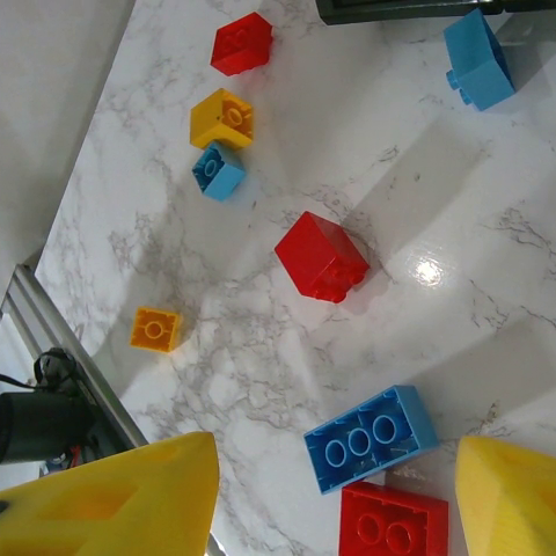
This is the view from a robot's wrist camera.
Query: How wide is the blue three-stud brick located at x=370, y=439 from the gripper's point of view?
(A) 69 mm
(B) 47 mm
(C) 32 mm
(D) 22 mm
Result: C
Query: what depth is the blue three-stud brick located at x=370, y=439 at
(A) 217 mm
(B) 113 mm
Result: A
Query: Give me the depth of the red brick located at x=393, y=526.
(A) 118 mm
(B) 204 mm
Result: B
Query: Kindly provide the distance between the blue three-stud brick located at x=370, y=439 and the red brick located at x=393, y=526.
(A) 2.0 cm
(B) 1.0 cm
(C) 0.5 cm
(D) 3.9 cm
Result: D
